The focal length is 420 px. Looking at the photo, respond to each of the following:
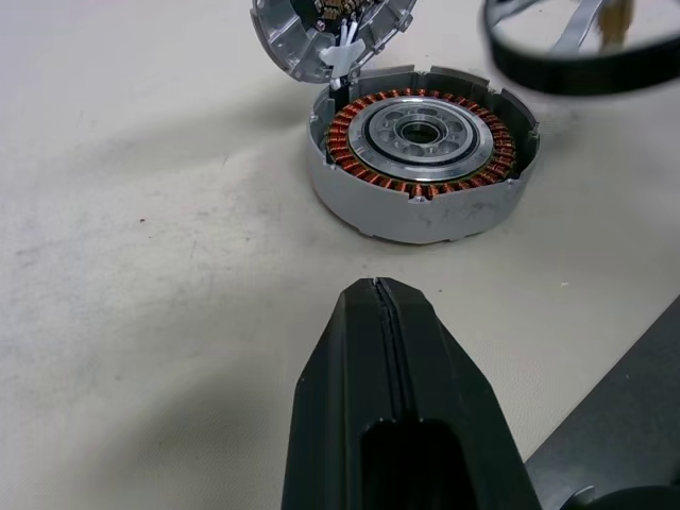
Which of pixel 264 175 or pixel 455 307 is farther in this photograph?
pixel 264 175

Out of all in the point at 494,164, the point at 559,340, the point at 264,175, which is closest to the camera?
the point at 559,340

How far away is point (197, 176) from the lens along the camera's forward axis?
0.630 ft

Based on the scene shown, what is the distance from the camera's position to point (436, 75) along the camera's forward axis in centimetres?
19.8

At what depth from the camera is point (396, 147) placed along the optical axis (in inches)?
6.51

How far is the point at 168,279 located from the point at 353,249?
0.230 feet

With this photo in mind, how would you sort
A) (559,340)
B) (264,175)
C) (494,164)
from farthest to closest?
(264,175) > (494,164) > (559,340)

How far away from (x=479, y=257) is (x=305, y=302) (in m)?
0.068

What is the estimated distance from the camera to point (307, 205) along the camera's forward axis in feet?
0.586

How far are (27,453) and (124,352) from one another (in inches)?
1.40

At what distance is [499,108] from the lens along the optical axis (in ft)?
0.608

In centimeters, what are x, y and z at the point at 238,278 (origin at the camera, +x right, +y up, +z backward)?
(-3.7, -0.8, -15.4)

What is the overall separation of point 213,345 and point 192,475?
39mm

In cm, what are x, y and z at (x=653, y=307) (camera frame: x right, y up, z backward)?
(11.0, -1.8, -14.4)

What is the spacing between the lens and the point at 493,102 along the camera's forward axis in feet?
0.614

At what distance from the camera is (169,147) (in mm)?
207

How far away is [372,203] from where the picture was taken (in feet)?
0.492

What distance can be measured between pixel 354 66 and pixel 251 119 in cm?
6.5

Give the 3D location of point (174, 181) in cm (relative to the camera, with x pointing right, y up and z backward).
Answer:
(-7.5, 3.4, -19.1)

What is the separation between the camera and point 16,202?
0.183 meters

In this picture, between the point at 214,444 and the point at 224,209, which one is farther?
the point at 224,209

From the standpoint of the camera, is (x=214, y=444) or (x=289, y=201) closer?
(x=214, y=444)
